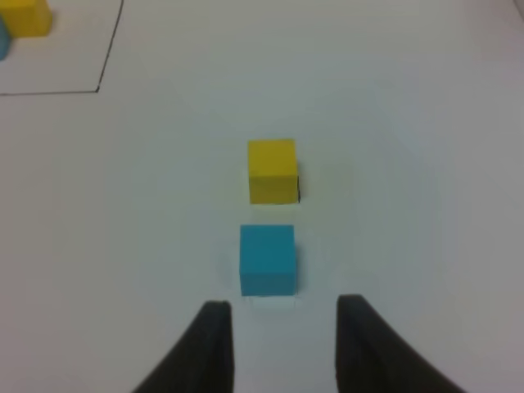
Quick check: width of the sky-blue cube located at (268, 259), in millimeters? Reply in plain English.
The width of the sky-blue cube located at (268, 259) is 41 millimeters.
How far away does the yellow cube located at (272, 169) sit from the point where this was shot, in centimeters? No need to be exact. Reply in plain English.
Along the camera's viewing axis, the yellow cube located at (272, 169) is 41 centimeters out.
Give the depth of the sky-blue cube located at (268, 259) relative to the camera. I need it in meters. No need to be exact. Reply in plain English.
The distance between the lens and the sky-blue cube located at (268, 259) is 0.36 meters.
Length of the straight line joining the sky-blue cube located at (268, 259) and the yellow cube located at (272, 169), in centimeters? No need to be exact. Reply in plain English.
The sky-blue cube located at (268, 259) and the yellow cube located at (272, 169) sit about 8 centimeters from each other.
